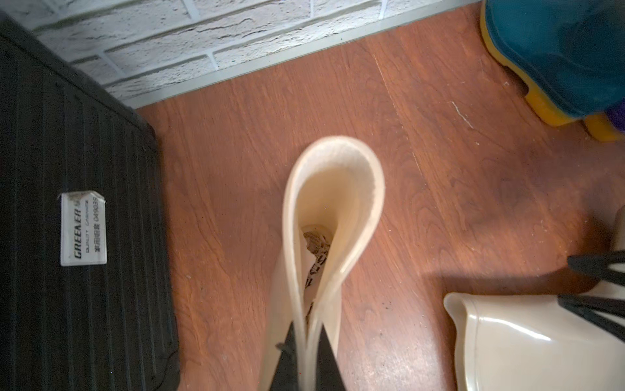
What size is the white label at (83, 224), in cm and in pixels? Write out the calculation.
Actual size ≈ 6.4 cm
Edge pixels: (83, 191), (83, 265)
Size in the image = 265 - 191 = 74 px
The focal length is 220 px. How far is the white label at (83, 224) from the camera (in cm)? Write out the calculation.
Depth = focal length × actual size / size in the image = 220 × 6.4 / 74 = 19.0 cm
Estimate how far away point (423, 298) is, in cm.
31.5
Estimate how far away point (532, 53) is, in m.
0.33
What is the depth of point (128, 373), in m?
0.21
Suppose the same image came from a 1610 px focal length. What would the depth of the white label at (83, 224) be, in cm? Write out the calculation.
Depth = focal length × actual size / size in the image = 1610 × 6.4 / 74 = 139.2 cm
